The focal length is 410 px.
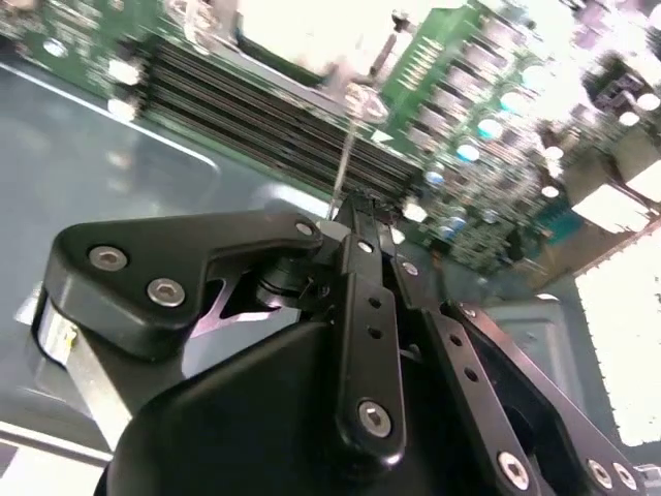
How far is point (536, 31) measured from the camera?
0.151 m

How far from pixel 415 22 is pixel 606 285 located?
136 millimetres

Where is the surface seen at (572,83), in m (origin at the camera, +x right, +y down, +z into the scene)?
(0.098, -0.065, 0.162)

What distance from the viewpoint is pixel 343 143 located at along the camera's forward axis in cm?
20.1

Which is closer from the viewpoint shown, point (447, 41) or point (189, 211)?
point (447, 41)

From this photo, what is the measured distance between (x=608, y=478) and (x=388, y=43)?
0.151 m

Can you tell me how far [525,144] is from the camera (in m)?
0.185

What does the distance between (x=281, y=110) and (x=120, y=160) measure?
3.15 inches

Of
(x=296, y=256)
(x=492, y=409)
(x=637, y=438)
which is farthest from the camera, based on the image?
(x=637, y=438)

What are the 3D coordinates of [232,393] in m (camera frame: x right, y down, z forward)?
(-0.015, 0.023, 0.064)

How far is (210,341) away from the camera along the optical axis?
155mm

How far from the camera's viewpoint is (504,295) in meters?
0.232

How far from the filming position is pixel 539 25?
0.491 ft

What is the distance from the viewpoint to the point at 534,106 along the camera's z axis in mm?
172

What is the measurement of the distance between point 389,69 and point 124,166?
0.129 m

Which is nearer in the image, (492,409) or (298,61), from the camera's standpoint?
(492,409)

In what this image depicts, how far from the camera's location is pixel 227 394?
6.4 centimetres

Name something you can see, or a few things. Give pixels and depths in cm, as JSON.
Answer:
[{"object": "thin silver lever", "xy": [346, 155], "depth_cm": 20.5}]
